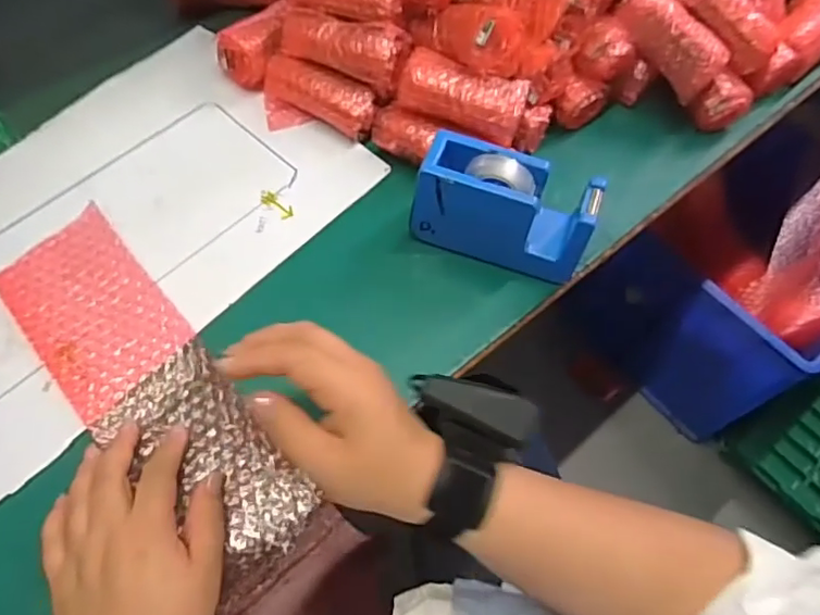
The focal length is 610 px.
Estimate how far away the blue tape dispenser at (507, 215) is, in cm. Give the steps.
Endpoints: (417, 178), (593, 234)
Real span ≈ 13.8 cm
Span in pixels = √((593 − 417)² + (234 − 178)²) = 185 px
Depth = focal length × real span ÷ span in pixels = 610 × 13.8 ÷ 185 = 45.5 cm
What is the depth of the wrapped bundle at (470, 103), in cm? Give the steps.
Endpoints: (399, 75), (522, 116)
Real span ≈ 10.4 cm
Span in pixels = √((522 − 399)² + (116 − 75)²) = 130 px
Depth = focal length × real span ÷ span in pixels = 610 × 10.4 ÷ 130 = 48.8 cm
